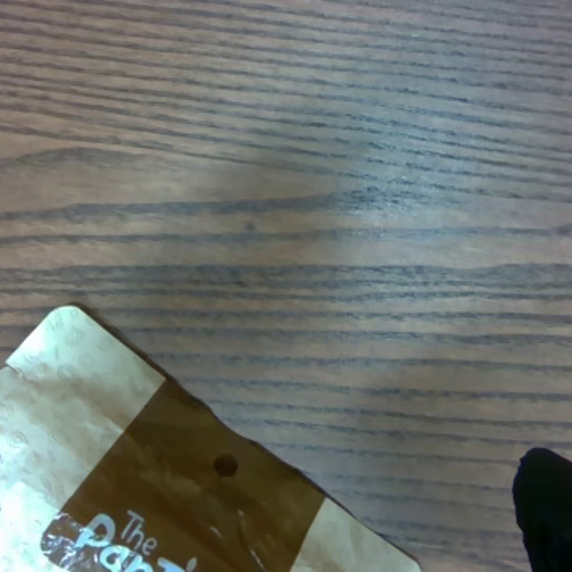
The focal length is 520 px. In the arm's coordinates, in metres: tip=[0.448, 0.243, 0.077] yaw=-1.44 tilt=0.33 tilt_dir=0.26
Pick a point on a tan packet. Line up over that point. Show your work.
Tan packet: pixel (140, 491)
Going straight down, the gripper lands at: (279, 362)
Offset right in the image ~ -0.042 m
Offset up in the image ~ -0.036 m
Image right, in the arm's axes = (cos(yaw), sin(yaw)) = (cos(-1.44), sin(-1.44)) = (0.130, -0.991)
Image up, in the arm's axes = (-sin(yaw), cos(yaw)) = (0.991, 0.130)
Move = offset right * image right + offset up * image up = -0.042 * (0.130, -0.991) + (-0.036) * (0.991, 0.130) = (-0.041, 0.037) m
New position = tip + move = (0.448, 0.243) + (-0.041, 0.037) = (0.407, 0.280) m
Distance to move = sqrt((-0.041)**2 + 0.037**2) = 0.055 m
Lined up before the move (within 0.02 m)? 0.055 >= 0.02, so no
